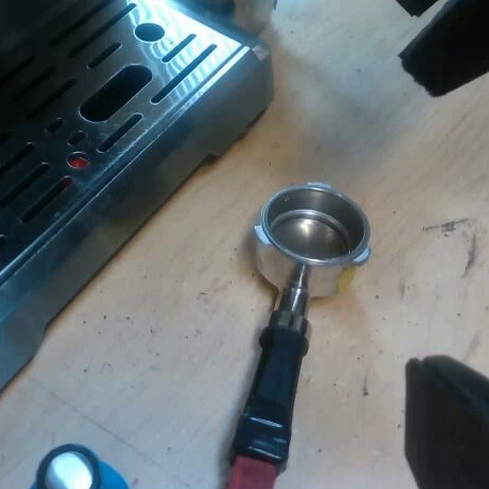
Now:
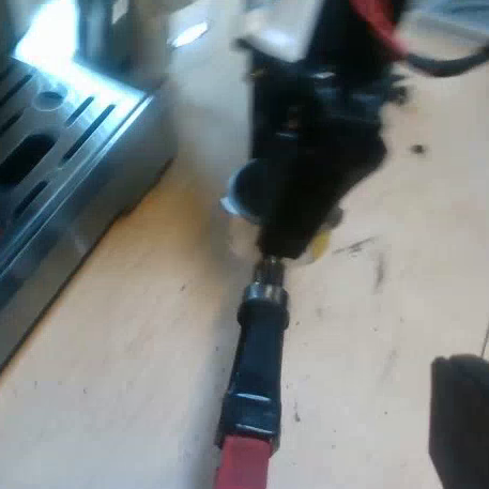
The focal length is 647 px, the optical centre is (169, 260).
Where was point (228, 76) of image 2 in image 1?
[334, 30]
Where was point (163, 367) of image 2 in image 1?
[232, 320]
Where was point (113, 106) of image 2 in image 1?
[215, 46]
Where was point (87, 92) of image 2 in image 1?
[189, 29]
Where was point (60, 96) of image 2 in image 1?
[162, 29]
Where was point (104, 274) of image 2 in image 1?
[183, 219]
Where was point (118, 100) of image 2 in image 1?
[219, 40]
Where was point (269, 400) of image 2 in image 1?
moved
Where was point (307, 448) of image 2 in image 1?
[372, 424]
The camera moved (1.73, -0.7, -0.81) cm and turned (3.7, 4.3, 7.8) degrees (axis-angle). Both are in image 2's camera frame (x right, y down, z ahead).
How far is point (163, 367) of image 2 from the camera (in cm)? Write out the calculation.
Same point in image 1: (232, 320)
Lens distortion: small
Corrected for the turn = (232, 320) rotated by (-3.7, -4.3, -7.8) degrees = (194, 356)
Shift in x = 194 - 163 = 31 px
Pixels from centre = 194 - 169 = 25 px
Depth = (focal length * move right - pixels from centre * move ahead) / shift = (647 * 1.73 - 25 * (-0.81)) / 31 = (1119.31 - (-20.25)) / 31 = 1139.56 / 31 = 36.8 cm
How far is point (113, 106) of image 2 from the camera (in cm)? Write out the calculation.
Same point in image 1: (215, 46)
Lens distortion: small
Corrected for the turn = (215, 46) rotated by (-3.7, -4.3, -7.8) degrees = (140, 91)
Shift in x = 140 - 113 = 27 px
Pixels from centre = 140 - 169 = -29 px
Depth = (focal length * move right - pixels from centre * move ahead) / shift = (647 * 1.73 - (-29) * (-0.81)) / 27 = (1119.31 - 23.49) / 27 = 1095.82 / 27 = 40.6 cm
